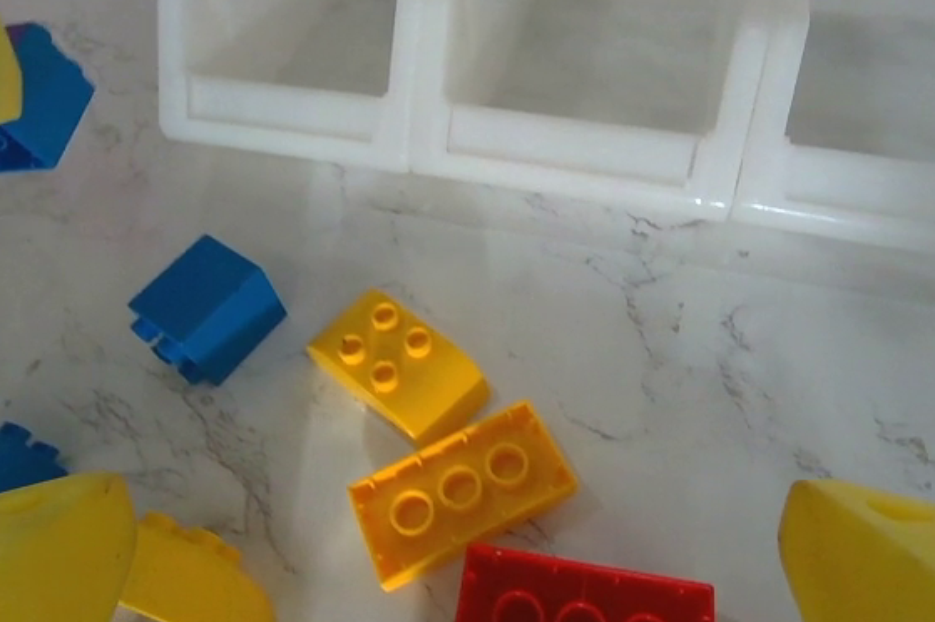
If the left and right halves of the photo were swapped, would the blue lego at (x=208, y=306) end up in the right half?
Yes.
Counting items across the picture from one side, which side, left or right, should you count from for the red lego at (x=577, y=612) to be counted after the curved yellow lego at (x=398, y=361)?
Left.
If a flashlight at the curved yellow lego at (x=398, y=361) were aimed straight at the red lego at (x=577, y=612), which way across the photo would its beam point, left or right?
Right.
After mirroring the image horizontally, which of the two has the larger x coordinate, the flat yellow lego at (x=462, y=492) or the blue lego at (x=208, y=306)?
The blue lego.
